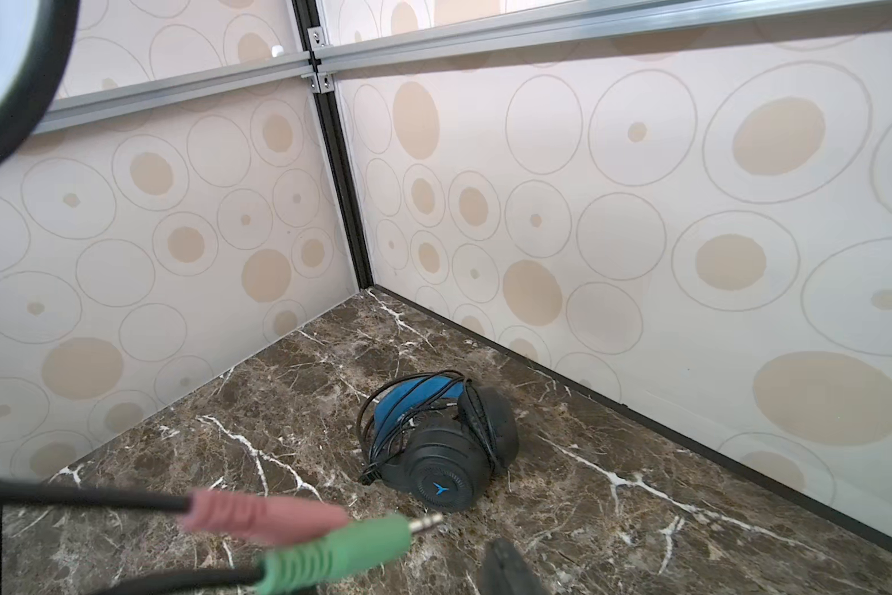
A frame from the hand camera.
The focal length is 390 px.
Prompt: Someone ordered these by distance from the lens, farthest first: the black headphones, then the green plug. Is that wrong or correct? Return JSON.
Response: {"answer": "correct"}

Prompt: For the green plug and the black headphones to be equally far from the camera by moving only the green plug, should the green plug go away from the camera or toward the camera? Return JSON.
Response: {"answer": "away from the camera"}

